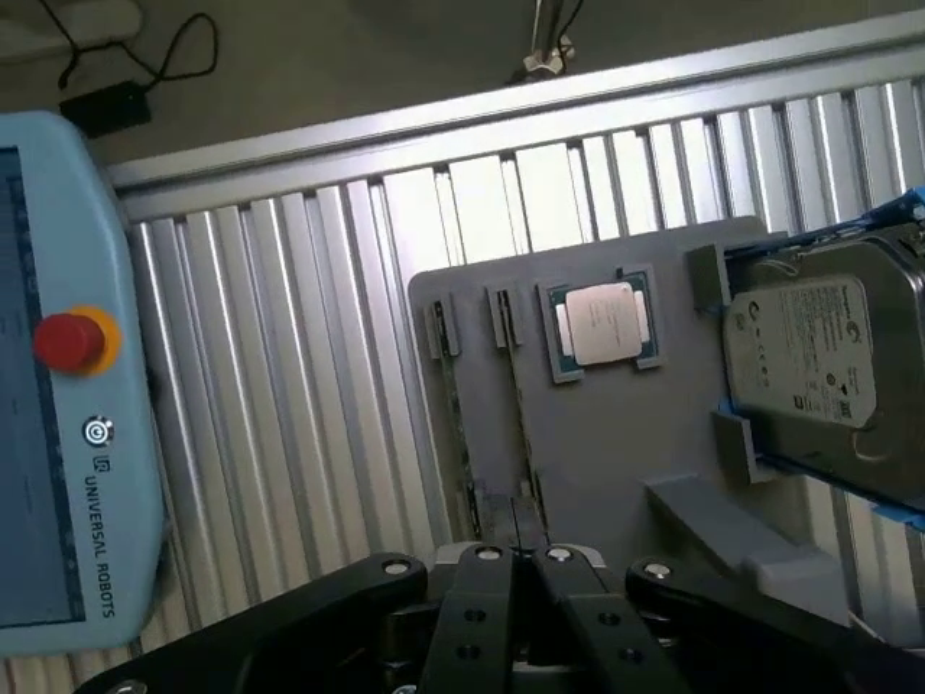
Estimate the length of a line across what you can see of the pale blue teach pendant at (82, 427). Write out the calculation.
True span ≈ 27.8 cm
Opposite edges: (82, 140), (82, 648)
Apparent span = 648 - 140 = 508 px
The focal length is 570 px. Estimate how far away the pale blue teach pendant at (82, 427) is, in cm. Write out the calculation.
Depth = focal length · true span / apparent span = 570 · 27.8 / 508 = 31.2 cm
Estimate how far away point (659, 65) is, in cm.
32.8
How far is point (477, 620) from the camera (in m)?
0.087
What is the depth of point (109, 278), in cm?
30.0
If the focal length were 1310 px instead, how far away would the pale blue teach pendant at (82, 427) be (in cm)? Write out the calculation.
Depth = focal length · true span / apparent span = 1310 · 27.8 / 508 = 71.7 cm
